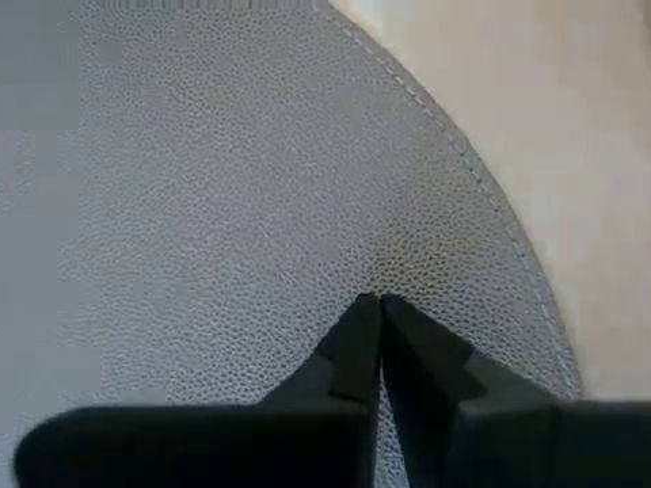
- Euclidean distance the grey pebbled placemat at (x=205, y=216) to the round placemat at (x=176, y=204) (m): 0.009
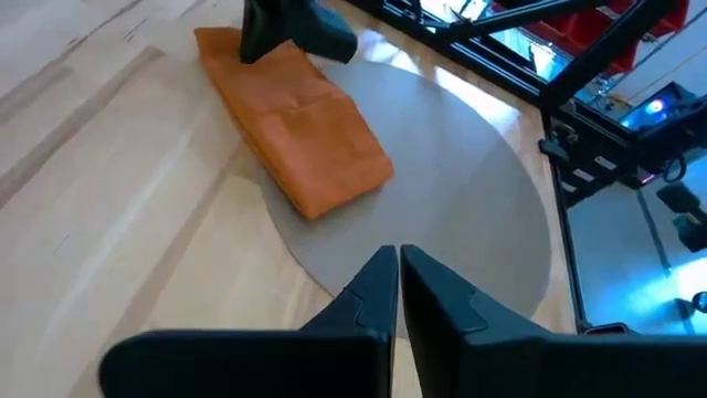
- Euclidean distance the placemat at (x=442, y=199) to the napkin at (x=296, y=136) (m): 0.179
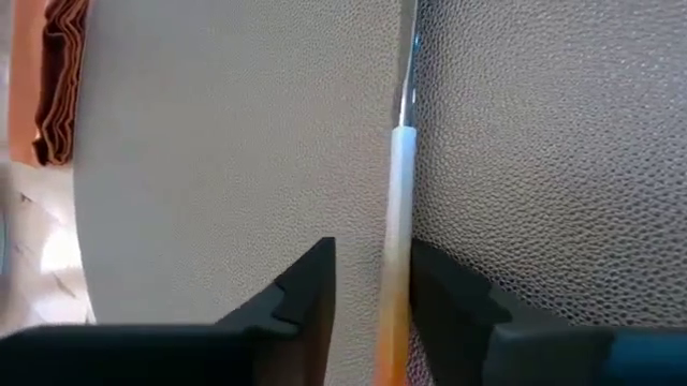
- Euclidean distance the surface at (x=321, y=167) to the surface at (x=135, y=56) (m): 0.172
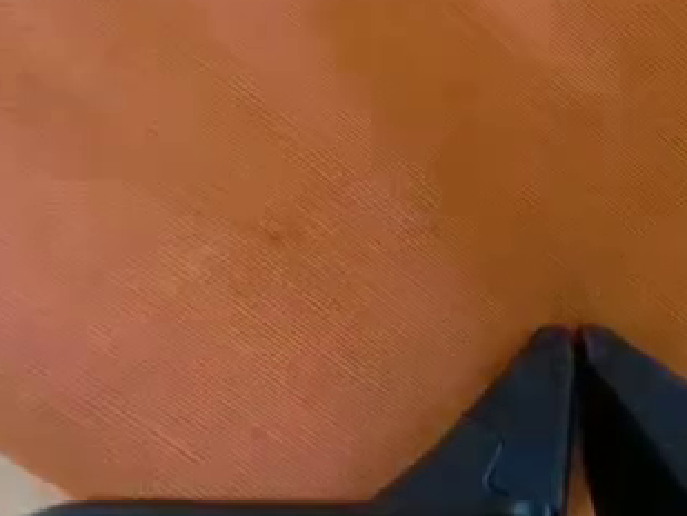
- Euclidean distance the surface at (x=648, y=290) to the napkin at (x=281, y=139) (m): 0.057
